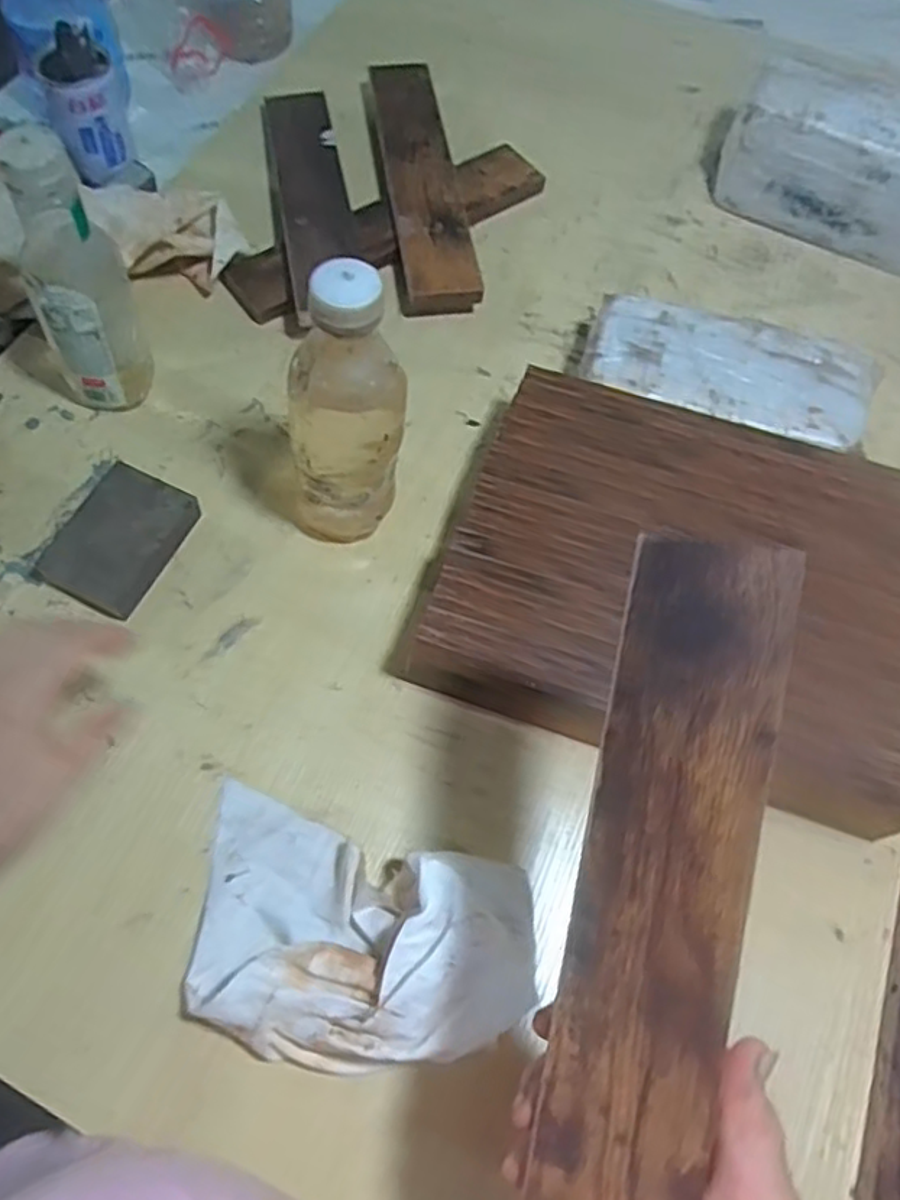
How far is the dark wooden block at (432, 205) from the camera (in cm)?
72.8
